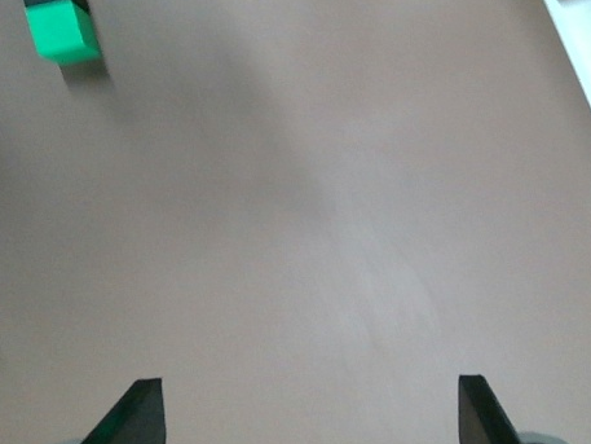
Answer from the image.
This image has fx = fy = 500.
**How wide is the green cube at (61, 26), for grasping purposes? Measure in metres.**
0.044m.

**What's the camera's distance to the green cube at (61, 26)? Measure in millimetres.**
371mm.

